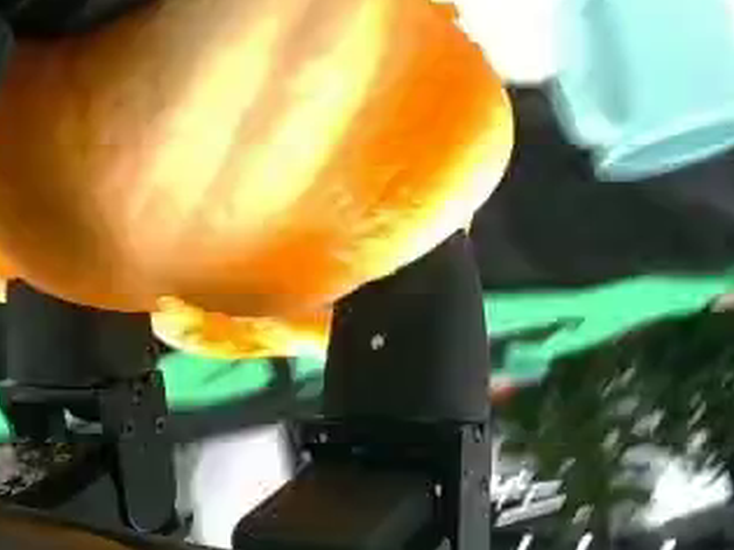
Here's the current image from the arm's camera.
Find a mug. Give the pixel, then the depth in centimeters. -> <655, 43>, 41.8 centimeters
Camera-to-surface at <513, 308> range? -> 85.4 centimeters.
